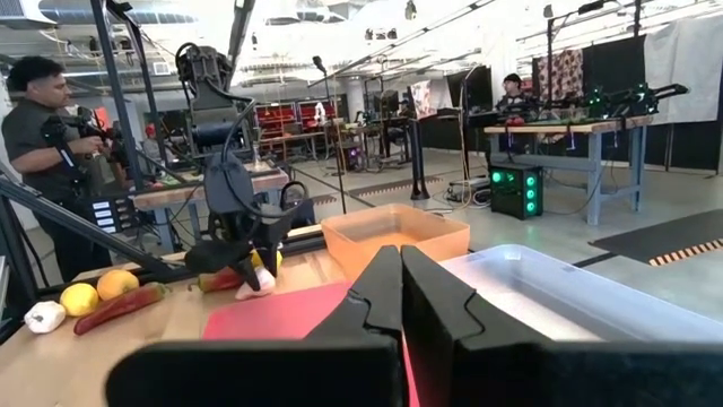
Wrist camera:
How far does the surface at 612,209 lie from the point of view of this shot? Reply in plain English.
It's roughly 3.38 m from the lens.

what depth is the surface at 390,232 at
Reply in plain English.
I'd say 0.81 m.

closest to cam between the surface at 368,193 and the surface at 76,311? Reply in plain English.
The surface at 76,311 sits closer.

